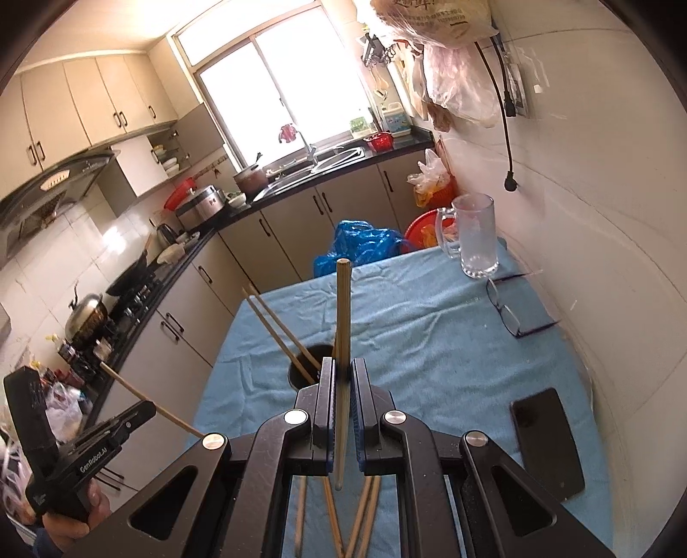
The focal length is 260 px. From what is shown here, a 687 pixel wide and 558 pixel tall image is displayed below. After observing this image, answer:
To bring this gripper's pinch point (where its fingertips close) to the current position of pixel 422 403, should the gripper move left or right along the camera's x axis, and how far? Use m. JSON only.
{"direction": "right", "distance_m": 0.118}

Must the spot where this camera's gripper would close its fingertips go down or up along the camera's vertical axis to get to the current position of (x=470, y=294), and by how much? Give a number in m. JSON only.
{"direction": "up", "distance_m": 0.041}

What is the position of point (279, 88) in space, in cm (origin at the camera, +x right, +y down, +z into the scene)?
(-43.2, -152.6, 144.7)

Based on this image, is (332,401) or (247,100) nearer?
(332,401)

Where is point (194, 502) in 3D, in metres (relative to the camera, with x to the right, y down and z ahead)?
(-0.036, 0.051, 0.043)

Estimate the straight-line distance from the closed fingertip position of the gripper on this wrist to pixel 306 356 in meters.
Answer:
0.24

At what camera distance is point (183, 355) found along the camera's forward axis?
1101 millimetres

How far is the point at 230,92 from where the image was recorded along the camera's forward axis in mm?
1458

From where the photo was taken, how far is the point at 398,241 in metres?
0.84

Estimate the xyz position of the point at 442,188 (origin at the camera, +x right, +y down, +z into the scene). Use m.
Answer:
(0.485, -0.505, 1.090)

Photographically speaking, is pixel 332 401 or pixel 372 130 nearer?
pixel 332 401

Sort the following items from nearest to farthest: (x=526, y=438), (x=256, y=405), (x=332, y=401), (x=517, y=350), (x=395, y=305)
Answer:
(x=332, y=401) < (x=526, y=438) < (x=517, y=350) < (x=256, y=405) < (x=395, y=305)

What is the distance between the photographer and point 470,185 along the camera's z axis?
890 millimetres

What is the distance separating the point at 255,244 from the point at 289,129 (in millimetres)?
796

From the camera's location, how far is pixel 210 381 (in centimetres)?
53.9

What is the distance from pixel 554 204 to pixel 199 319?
1.52 m

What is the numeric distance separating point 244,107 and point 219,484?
223.8 centimetres

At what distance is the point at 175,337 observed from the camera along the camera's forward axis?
108.1cm

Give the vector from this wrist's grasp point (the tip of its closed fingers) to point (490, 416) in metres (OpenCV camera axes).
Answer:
(0.200, 0.123, 0.154)

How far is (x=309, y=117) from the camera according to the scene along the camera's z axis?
1.62m

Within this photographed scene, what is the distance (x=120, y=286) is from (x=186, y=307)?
42.4 centimetres

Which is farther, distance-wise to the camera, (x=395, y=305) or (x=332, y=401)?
(x=395, y=305)

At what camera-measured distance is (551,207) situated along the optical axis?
39.8cm

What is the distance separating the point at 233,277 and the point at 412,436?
1.75 meters

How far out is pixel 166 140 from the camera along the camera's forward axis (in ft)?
5.07

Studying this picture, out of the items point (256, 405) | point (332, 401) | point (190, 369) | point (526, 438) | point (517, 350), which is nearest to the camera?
point (332, 401)

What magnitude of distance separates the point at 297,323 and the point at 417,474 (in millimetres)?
536
